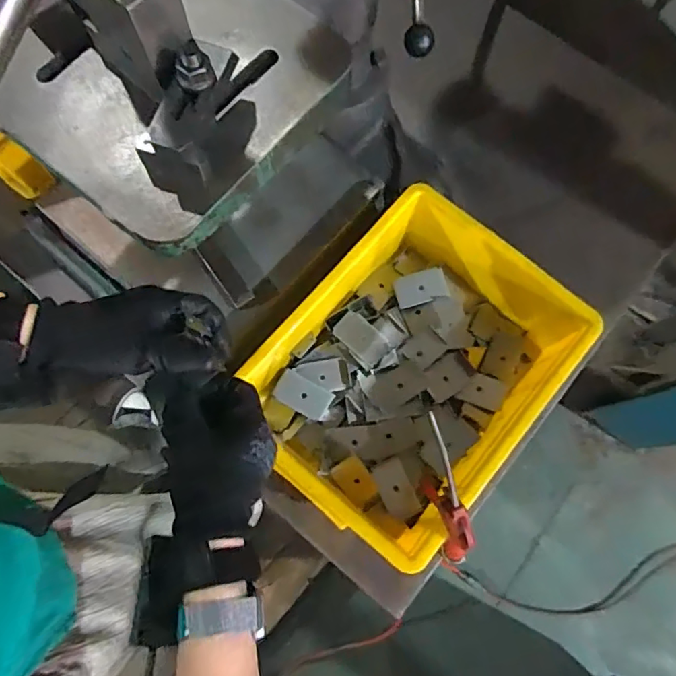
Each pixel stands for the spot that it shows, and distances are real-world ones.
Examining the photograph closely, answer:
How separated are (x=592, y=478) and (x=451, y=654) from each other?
542mm

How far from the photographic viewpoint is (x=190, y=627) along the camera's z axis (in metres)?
0.321

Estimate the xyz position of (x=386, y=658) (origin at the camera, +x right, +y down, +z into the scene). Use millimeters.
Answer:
(110, 720, 1203)

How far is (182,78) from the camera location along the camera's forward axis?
1.254 ft

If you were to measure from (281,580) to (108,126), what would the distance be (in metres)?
1.055

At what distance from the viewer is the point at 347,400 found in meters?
0.627

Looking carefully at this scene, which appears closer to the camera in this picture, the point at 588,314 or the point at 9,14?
the point at 9,14

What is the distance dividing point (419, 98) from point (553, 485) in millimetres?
1026

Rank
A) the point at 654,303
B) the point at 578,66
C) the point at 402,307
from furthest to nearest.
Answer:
the point at 654,303, the point at 578,66, the point at 402,307

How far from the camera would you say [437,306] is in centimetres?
66.0

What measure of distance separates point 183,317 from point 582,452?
1258 millimetres

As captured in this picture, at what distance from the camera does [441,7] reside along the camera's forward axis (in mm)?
765

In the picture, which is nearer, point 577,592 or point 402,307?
point 402,307

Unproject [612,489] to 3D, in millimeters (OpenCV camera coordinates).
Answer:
(678, 374, 1323)

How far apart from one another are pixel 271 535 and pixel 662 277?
1223 millimetres

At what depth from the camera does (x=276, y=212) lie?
0.668 meters

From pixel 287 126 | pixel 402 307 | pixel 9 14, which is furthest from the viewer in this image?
pixel 402 307

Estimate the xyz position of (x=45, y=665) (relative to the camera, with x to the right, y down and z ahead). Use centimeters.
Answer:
(-23.4, 26.2, 42.8)

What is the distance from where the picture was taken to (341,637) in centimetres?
123.2

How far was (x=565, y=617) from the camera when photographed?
1.277 m

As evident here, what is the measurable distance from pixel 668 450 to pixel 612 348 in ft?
0.923

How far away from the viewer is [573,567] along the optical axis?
1301mm

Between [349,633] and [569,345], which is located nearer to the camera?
[569,345]
